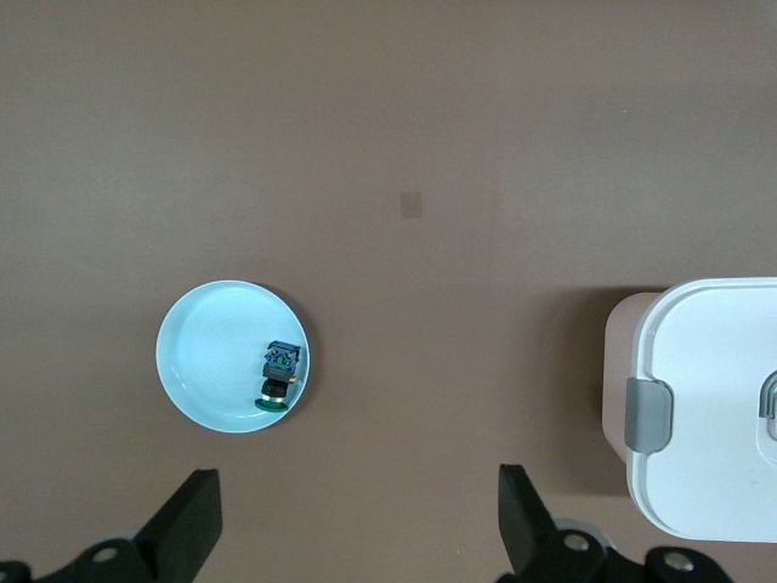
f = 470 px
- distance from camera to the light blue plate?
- 572 millimeters
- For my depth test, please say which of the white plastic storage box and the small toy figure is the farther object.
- the small toy figure
